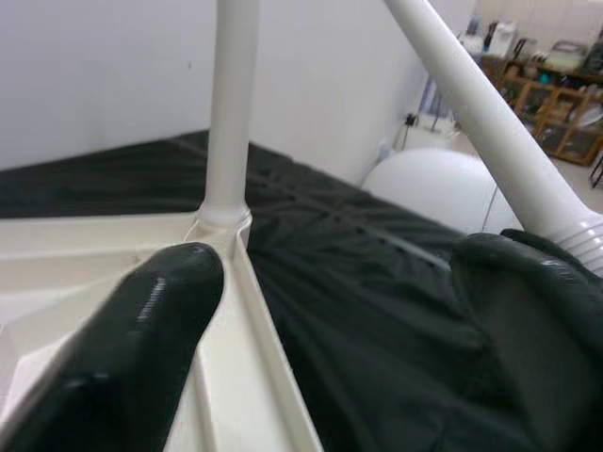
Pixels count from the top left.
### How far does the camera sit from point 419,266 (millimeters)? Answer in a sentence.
It's 405 mm away.

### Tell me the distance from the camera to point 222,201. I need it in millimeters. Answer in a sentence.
That's 331 mm.

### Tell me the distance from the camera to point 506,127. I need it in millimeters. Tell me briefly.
Roughly 256 mm from the viewpoint.

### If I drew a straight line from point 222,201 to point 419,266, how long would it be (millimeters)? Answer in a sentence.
I'd say 215 mm.

